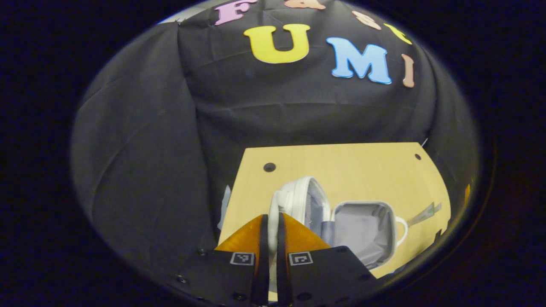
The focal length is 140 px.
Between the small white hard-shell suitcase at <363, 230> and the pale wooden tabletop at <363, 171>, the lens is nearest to the small white hard-shell suitcase.
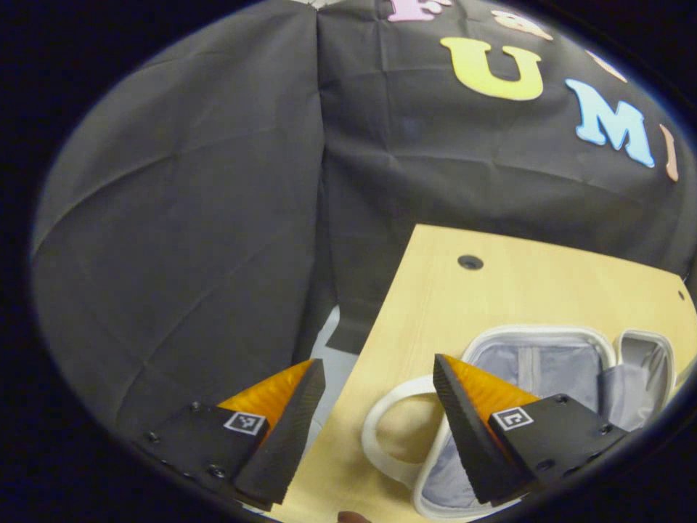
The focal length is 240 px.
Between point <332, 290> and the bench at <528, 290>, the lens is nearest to the bench at <528, 290>.
